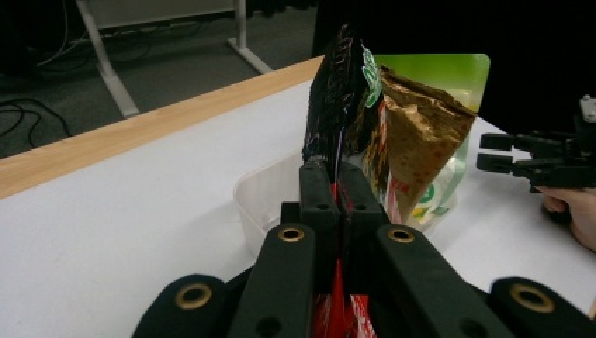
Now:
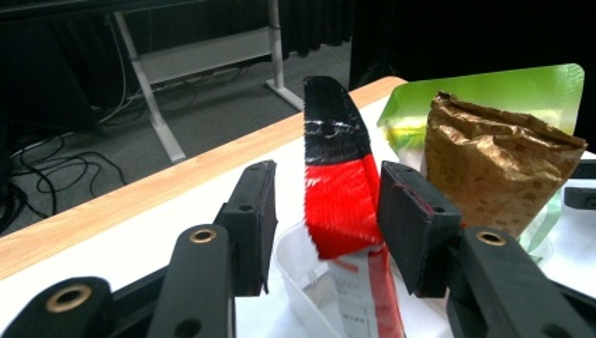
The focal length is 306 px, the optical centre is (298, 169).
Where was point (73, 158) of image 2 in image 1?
[5, 104]
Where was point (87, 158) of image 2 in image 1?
[23, 105]
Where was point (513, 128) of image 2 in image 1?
[432, 100]
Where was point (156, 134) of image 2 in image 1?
[105, 85]
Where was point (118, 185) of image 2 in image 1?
[62, 137]
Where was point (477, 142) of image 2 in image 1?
[405, 110]
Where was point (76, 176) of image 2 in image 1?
[10, 125]
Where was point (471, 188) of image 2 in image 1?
[398, 146]
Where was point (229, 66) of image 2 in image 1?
[188, 19]
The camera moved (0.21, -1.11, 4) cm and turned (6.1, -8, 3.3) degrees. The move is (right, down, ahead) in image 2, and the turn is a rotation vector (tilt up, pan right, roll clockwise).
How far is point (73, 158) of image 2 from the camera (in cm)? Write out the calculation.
Same point in image 1: (5, 104)
Lens distortion: small
With the camera's turn undone = (5, 104) rotated by (-6.1, 8, -3.3) degrees = (79, 156)
Disparity in x = 79 − 73 = 6 px, too small to triangulate
Estimated depth ≈ 147.3 cm
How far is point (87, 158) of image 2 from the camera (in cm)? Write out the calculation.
Same point in image 1: (23, 105)
Lens distortion: small
With the camera's turn undone = (23, 105) rotated by (-6.1, 8, -3.3) degrees = (93, 156)
Disparity in x = 93 − 87 = 6 px, too small to triangulate
Estimated depth ≈ 147.1 cm
